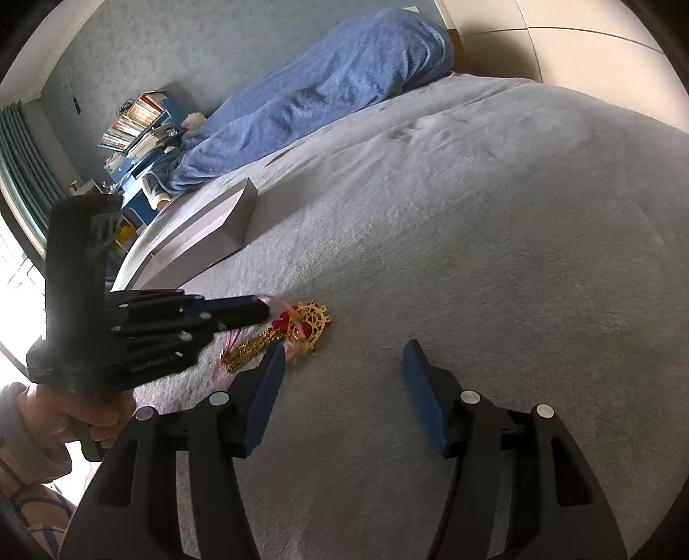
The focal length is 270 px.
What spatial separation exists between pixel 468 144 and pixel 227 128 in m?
1.033

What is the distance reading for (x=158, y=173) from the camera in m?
0.922

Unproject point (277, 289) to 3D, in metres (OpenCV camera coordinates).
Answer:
(-0.051, 0.005, 0.209)

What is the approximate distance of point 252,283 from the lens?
0.235 meters

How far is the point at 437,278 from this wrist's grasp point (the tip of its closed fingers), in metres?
0.069

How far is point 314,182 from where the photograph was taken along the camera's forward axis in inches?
13.71

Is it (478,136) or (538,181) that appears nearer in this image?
(538,181)

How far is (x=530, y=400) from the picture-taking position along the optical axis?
7.7cm

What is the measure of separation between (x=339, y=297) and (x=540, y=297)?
12.1 cm

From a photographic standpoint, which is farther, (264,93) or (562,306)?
(264,93)

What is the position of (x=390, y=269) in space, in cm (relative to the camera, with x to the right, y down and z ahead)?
(3.1, -0.9, 16.9)

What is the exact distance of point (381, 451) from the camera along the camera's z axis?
9.4 cm

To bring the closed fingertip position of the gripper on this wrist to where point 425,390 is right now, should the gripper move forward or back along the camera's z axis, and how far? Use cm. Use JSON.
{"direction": "back", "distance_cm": 4.4}

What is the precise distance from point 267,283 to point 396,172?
17.6 centimetres

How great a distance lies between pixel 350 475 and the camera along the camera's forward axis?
0.299 feet

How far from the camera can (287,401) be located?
0.132 metres

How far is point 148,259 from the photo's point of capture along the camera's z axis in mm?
462

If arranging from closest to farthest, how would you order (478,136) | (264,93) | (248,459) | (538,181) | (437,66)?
(248,459), (538,181), (478,136), (437,66), (264,93)

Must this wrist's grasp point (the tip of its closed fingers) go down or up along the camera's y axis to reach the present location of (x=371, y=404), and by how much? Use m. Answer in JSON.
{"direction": "down", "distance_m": 0.019}

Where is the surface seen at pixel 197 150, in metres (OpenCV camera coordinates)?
(-0.630, -0.580, 0.926)

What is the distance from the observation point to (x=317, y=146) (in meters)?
0.530

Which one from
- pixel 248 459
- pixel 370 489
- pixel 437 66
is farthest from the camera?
pixel 437 66

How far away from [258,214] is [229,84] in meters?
1.622

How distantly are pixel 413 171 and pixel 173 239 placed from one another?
18.67 inches

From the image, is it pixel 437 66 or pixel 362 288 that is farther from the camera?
pixel 437 66

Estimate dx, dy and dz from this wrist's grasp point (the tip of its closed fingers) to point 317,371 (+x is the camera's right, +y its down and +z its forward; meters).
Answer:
(-0.014, 0.011, 0.010)

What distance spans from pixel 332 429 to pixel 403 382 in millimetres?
40
